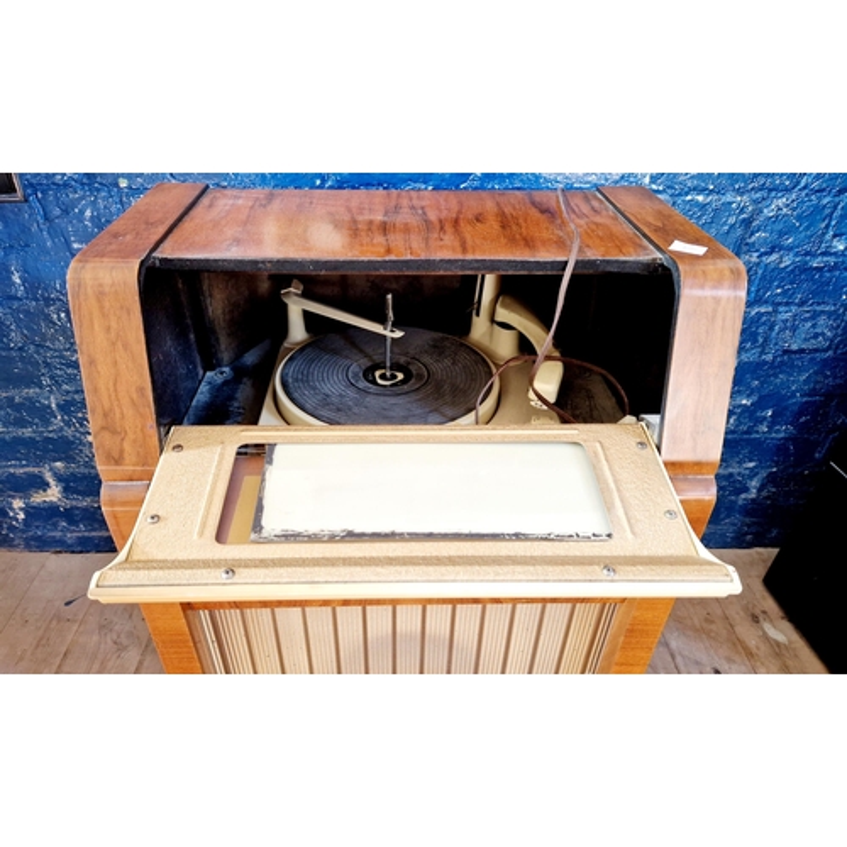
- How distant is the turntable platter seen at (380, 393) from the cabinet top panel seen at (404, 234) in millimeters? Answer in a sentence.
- My estimate is 205 mm.
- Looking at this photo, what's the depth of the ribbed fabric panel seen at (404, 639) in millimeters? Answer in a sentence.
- The depth is 1094 mm.
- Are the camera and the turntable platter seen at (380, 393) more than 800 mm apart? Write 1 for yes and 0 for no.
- 1
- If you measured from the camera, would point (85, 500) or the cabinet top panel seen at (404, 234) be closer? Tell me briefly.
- The cabinet top panel seen at (404, 234), it seems.
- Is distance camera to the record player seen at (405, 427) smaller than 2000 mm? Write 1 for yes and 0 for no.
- 1
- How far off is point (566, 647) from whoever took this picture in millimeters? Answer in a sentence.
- It's 1099 mm away.
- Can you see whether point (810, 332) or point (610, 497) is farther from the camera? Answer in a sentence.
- I'd go with point (810, 332).
